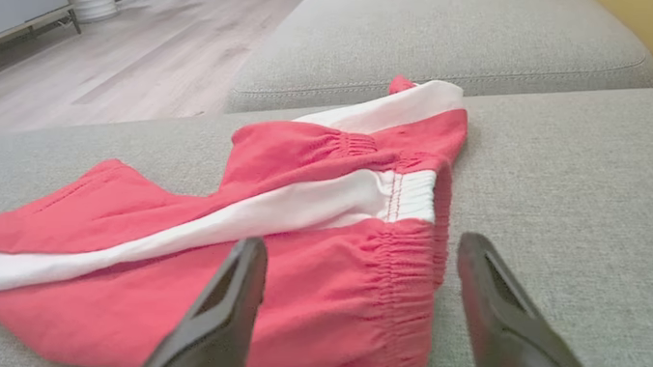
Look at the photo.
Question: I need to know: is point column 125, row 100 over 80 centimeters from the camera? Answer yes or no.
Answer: yes

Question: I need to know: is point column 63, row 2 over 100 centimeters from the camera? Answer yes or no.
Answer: yes

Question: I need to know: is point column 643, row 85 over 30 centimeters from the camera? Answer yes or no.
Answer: yes

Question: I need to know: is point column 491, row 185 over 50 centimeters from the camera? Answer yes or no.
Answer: no

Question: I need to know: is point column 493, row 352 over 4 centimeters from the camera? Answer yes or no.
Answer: yes

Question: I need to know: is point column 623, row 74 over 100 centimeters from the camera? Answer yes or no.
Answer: no

